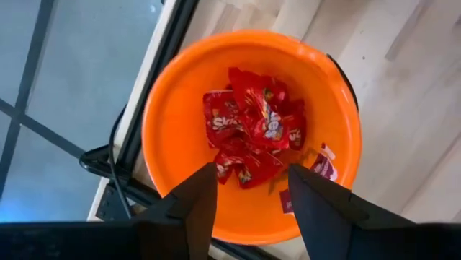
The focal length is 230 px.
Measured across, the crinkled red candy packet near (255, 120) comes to 108 millimeters.
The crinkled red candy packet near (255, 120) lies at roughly 223 millimeters from the camera.
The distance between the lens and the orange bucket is 206 millimeters.
